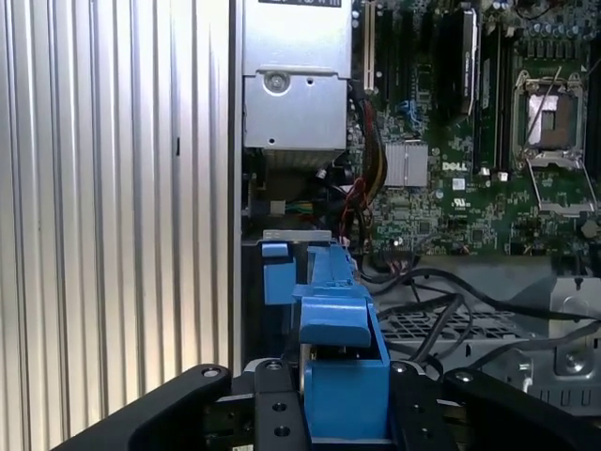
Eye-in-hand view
Is the surface at <530, 25> more in the foreground than the surface at <446, 402>? Return a boolean.
=> False
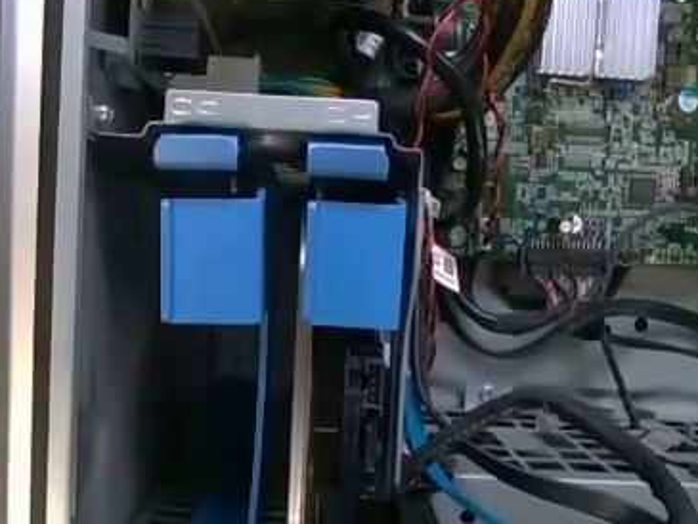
Is the surface at <130, 182> more in the foreground than the surface at <20, 197>? Return a boolean.
=> True
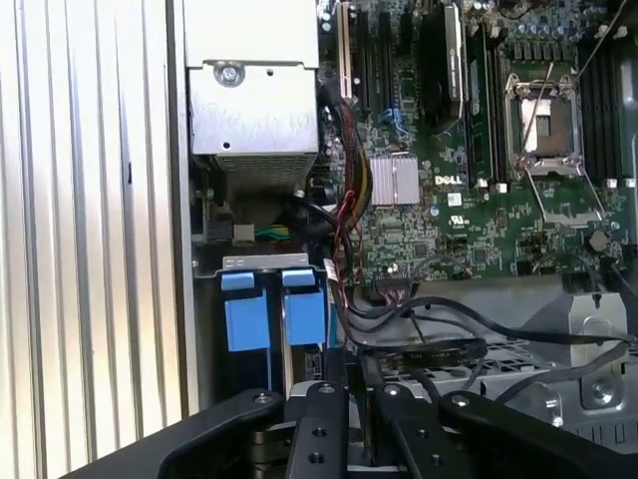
Is the surface at <523, 211> more in the foreground than the surface at <64, 349>? Return a boolean.
=> False
